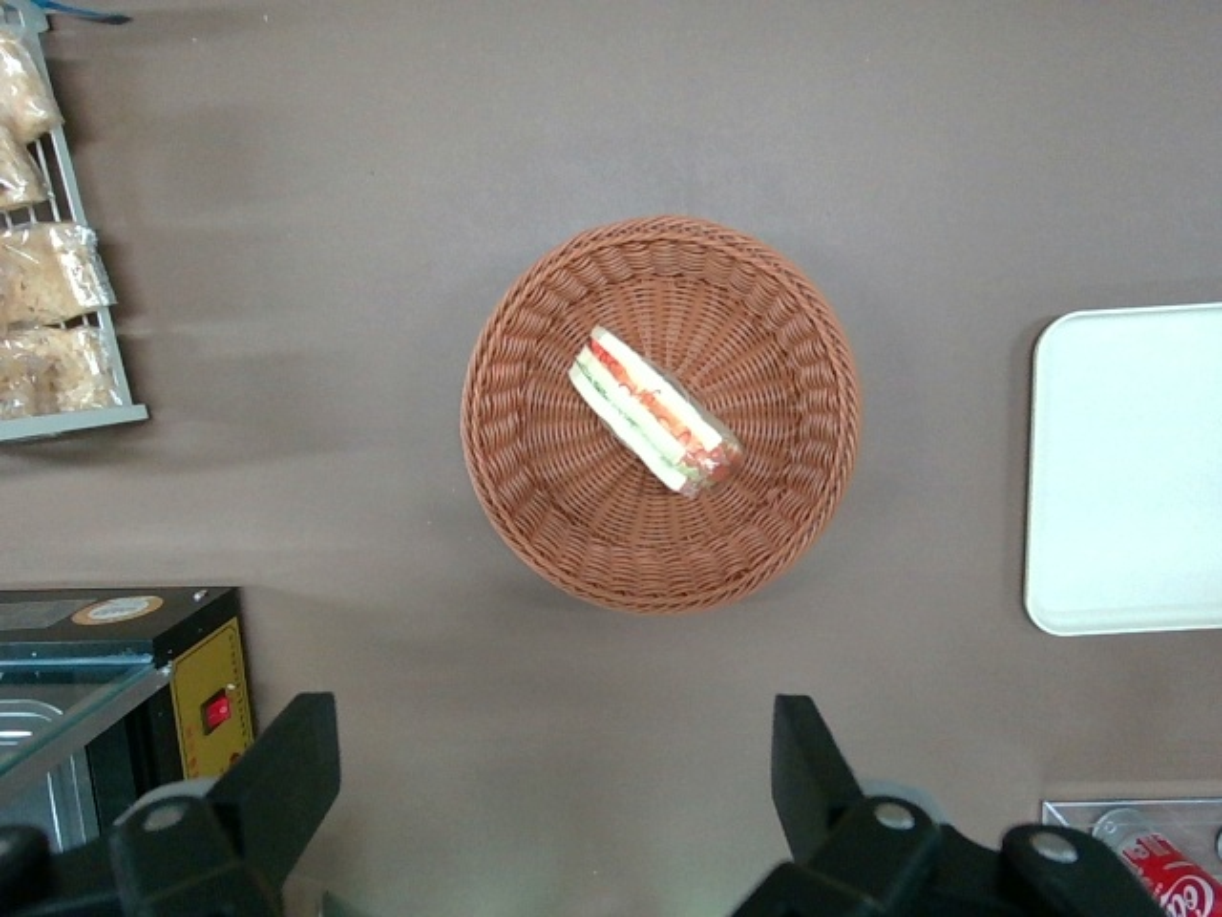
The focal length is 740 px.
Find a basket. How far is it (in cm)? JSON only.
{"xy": [510, 459], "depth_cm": 58.1}
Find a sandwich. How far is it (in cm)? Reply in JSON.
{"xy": [657, 409], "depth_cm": 49.7}
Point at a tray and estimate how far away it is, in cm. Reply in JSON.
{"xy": [1131, 470], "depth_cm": 59.4}
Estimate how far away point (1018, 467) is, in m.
0.598
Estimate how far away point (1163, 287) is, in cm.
57.0
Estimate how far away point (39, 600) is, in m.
0.610
